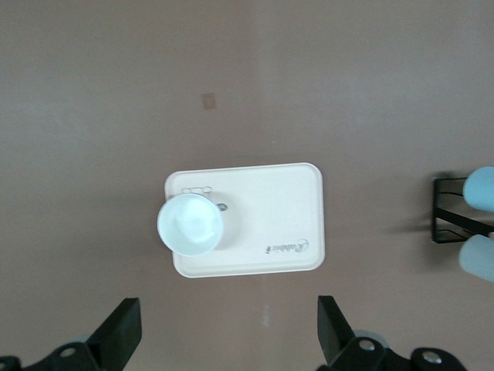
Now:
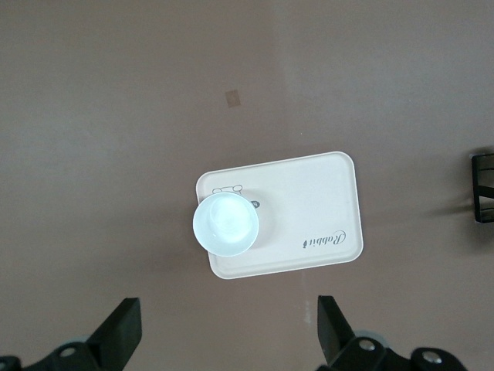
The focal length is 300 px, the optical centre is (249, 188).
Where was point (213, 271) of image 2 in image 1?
[176, 269]
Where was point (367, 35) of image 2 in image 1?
[345, 52]
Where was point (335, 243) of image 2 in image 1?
[297, 251]
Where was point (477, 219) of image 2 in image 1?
[433, 239]
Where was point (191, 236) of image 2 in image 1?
[155, 234]
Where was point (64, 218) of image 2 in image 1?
[30, 204]
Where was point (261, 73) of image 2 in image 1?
[239, 78]
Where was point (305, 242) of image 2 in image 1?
[268, 247]
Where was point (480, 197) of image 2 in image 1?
[437, 218]
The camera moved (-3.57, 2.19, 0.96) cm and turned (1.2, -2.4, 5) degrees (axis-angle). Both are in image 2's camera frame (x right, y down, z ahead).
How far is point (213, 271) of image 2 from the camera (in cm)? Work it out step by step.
Same point in image 1: (176, 269)
Lens distortion: small
With the camera's turn undone = (176, 269) rotated by (-1.2, 2.4, -5) degrees = (196, 281)
Disparity in x = 196 - 213 = -17 px
Pixels from centre = 196 - 249 = -53 px
Depth = (focal length * move right - pixels from centre * move ahead) / disparity = (300 * (-3.57) - (-53) * 0.96) / (-17) = (-1071 - (-50.88)) / (-17) = -1020.12 / (-17) = 60.0 cm
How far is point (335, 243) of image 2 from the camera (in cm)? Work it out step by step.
Same point in image 1: (297, 251)
Lens distortion: small
With the camera's turn undone = (297, 251) rotated by (-1.2, 2.4, -5) degrees = (316, 253)
Disparity in x = 316 - 335 = -19 px
Pixels from centre = 316 - 249 = 67 px
Depth = (focal length * move right - pixels from centre * move ahead) / disparity = (300 * (-3.57) - 67 * 0.96) / (-19) = (-1071 - 64.32) / (-19) = -1135.32 / (-19) = 59.8 cm
